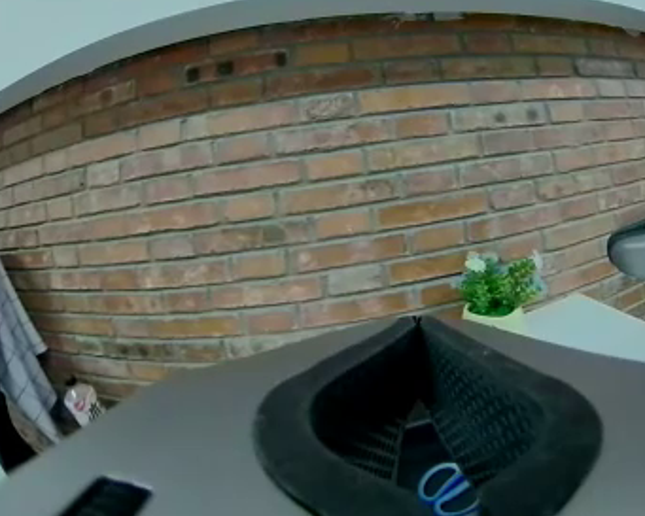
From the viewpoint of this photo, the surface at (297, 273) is 0.618 m away.
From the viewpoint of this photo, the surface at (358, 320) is 0.626 m away.
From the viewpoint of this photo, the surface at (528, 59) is 0.428 m away.
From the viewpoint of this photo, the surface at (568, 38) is 0.388 m away.
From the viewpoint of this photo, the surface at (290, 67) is 0.520 m away.
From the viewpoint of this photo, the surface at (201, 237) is 0.633 m away.
